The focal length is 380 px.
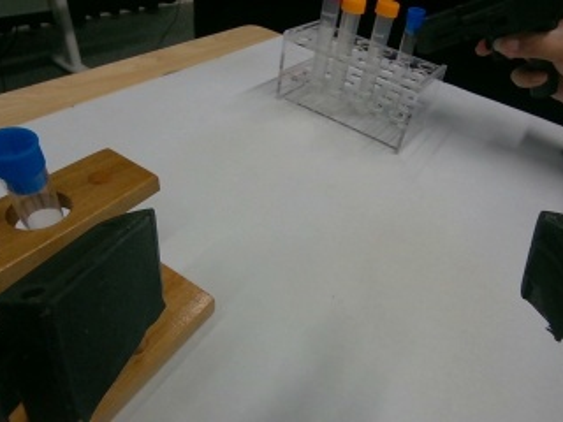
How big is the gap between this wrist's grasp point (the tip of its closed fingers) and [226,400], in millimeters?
126

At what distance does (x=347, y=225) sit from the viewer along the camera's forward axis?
0.972ft

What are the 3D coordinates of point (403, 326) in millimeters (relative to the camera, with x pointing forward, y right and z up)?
(235, 77, -72)

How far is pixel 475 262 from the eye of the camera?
0.281 m

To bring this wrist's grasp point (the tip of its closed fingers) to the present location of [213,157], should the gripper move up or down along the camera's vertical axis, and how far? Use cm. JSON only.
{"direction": "up", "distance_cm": 5.5}

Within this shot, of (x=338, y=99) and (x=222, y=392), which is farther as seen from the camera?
(x=338, y=99)

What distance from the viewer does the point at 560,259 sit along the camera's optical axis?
7.1 centimetres

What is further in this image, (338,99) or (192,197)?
(338,99)

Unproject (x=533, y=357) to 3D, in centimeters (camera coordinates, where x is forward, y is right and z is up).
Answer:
(22.7, 15.8, -9.2)

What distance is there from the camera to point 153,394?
191 mm

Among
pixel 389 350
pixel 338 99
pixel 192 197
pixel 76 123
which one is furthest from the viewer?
pixel 338 99

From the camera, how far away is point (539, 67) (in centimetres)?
35.3

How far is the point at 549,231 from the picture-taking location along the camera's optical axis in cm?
7.4

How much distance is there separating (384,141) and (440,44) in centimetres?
10.5

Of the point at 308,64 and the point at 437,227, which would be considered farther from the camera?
the point at 308,64

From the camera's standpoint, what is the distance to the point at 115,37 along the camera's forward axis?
6.710 feet

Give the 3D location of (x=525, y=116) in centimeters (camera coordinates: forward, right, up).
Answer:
(48.9, 32.7, 12.6)

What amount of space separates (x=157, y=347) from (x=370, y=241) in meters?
0.164

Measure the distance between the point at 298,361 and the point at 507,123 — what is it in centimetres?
42.6

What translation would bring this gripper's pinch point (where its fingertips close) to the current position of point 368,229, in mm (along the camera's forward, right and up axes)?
(183, 51, -7)

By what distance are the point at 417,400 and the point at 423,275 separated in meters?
0.091

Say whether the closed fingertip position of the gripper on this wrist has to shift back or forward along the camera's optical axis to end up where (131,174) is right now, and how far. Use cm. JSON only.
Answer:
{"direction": "forward", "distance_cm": 6.8}

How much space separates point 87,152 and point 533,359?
36.1 centimetres

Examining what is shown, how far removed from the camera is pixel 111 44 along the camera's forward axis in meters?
1.968

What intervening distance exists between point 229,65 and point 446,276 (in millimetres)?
367

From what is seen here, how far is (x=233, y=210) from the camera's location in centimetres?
29.5

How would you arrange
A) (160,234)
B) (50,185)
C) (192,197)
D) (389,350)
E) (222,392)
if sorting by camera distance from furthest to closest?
(192,197) > (160,234) > (389,350) > (222,392) > (50,185)
